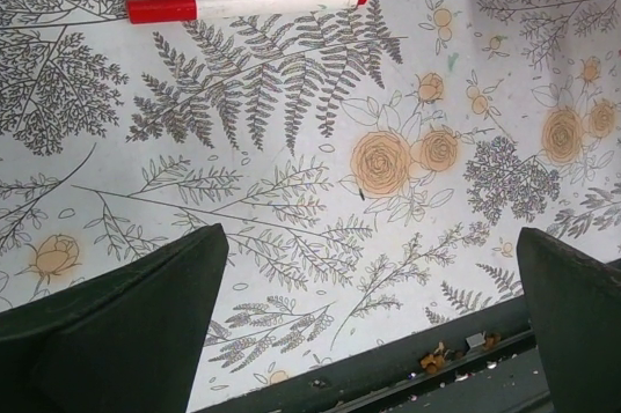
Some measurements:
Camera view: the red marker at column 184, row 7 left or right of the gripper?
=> left
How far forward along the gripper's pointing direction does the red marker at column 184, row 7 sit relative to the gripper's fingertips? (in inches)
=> roughly 5.2 in
